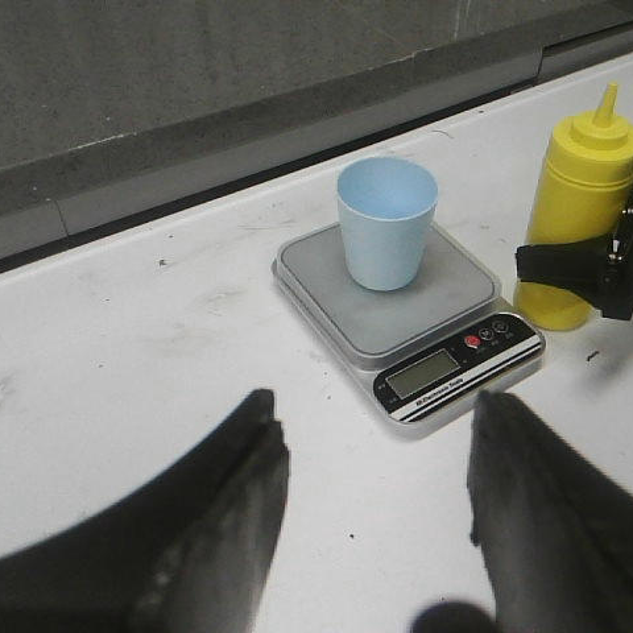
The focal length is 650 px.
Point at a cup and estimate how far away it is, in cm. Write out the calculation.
Pixel: (387, 194)
Edges: (387, 157), (387, 289)
Apparent size = 289 − 157 = 132 px
Real size ≈ 10.0 cm
Depth = focal length × real size ÷ apparent size = 650 × 10.0 ÷ 132 = 49.2 cm
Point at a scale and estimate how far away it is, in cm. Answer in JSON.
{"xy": [439, 339], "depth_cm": 48.9}
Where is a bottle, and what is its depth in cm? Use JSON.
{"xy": [594, 150], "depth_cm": 42.3}
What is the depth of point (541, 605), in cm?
8.5
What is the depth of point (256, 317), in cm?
53.0
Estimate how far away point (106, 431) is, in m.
0.45
